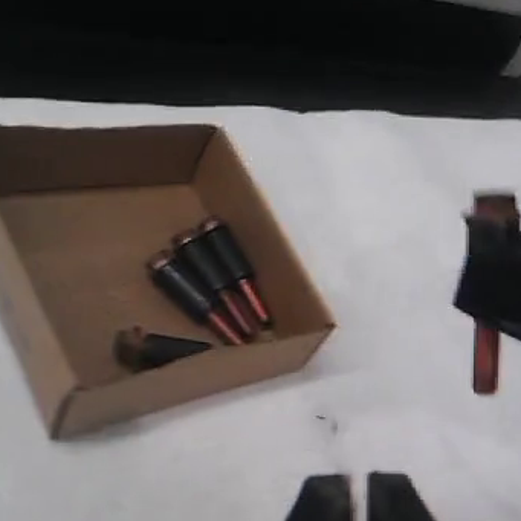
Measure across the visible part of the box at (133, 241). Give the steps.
Actual size: about 15.7 cm
Opposite edges: (87, 129), (198, 397)
Apparent size = sqrt((198 - 87)^2 + (397 - 129)^2) = 290 px
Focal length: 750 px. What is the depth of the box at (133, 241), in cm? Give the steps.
Depth = focal length * actual size / apparent size = 750 * 15.7 / 290 = 40.6 cm
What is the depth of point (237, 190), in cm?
45.0
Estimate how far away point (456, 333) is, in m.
0.512
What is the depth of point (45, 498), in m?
0.338
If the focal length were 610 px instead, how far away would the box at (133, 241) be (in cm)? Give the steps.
Depth = focal length * actual size / apparent size = 610 * 15.7 / 290 = 33.0 cm
